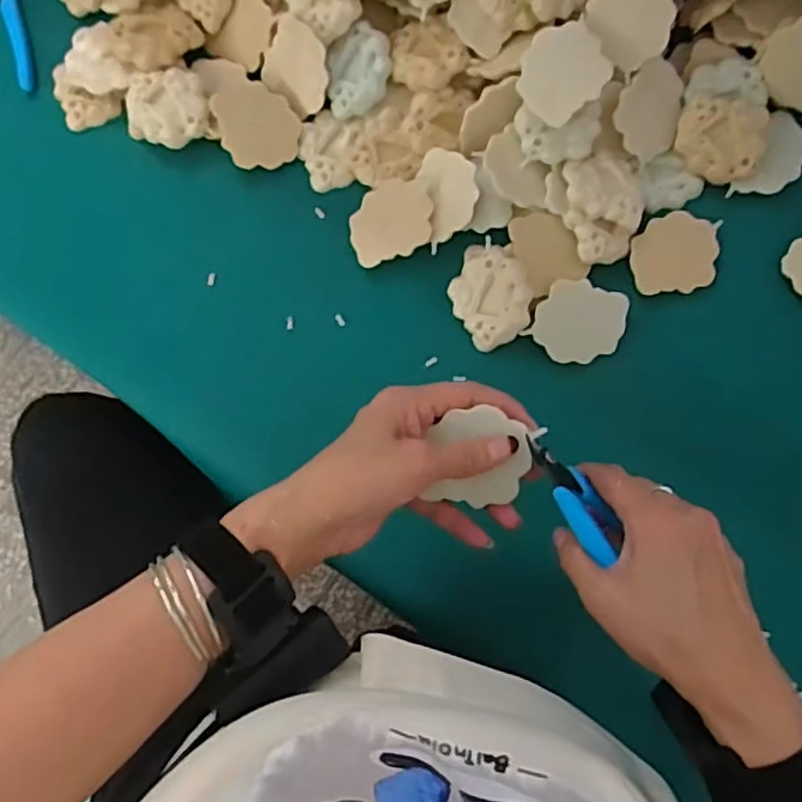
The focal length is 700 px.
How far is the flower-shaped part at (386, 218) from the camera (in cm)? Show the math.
Endpoints: (391, 179), (391, 260)
Actual span ≈ 5.8 cm
Apparent span = 260 − 179 = 81 px
Distance = focal length × actual span / apparent span = 700 × 5.8 / 81 = 50.1 cm
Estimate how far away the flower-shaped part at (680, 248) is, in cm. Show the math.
Endpoints: (629, 253), (719, 253)
Actual span ≈ 6.4 cm
Apparent span = 719 − 629 = 90 px
Distance = focal length × actual span / apparent span = 700 × 6.4 / 90 = 49.8 cm
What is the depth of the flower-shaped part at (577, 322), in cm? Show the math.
Endpoints: (526, 330), (625, 330)
Actual span ≈ 6.9 cm
Apparent span = 625 − 526 = 99 px
Distance = focal length × actual span / apparent span = 700 × 6.9 / 99 = 48.8 cm
